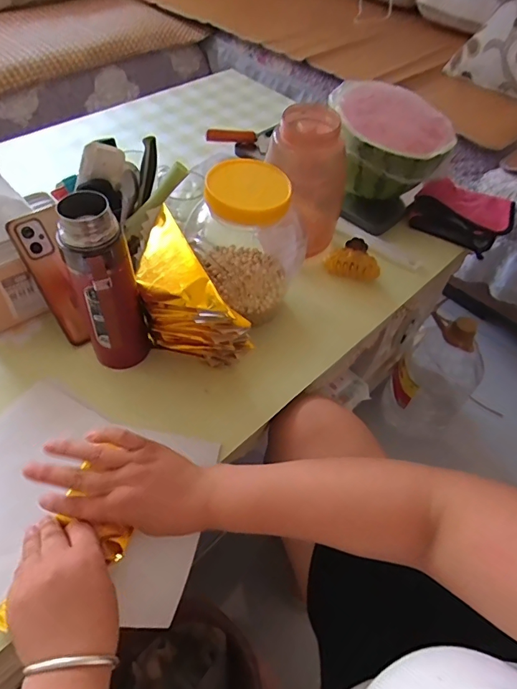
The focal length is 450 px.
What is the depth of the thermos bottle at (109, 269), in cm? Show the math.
Edge pixels: (74, 192), (134, 366)
Real size: about 20.3 cm
Size in the image = sqrt((134 - 74)^2 + (366 - 192)^2) = 184 px
Depth = focal length * real size / size in the image = 450 * 20.3 / 184 = 49.6 cm
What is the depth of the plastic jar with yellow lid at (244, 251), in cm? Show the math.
Edge pixels: (253, 159), (253, 324)
Real size: about 20.8 cm
Size in the image = 324 - 159 = 165 px
Depth = focal length * real size / size in the image = 450 * 20.8 / 165 = 56.7 cm
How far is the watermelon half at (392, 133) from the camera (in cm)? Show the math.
Edge pixels: (343, 138), (457, 138)
Real size: about 18.7 cm
Size in the image = 457 - 343 = 114 px
Depth = focal length * real size / size in the image = 450 * 18.7 / 114 = 73.8 cm
